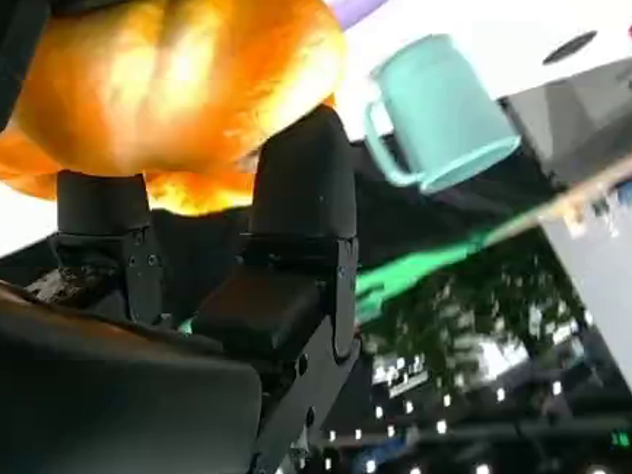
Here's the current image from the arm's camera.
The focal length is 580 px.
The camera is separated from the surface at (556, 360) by 14.6 ft.
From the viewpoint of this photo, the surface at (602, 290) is 7.5 ft away.
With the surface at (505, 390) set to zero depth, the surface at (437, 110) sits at -13.8 ft.
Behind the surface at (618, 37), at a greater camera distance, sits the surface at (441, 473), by 13.4 ft.
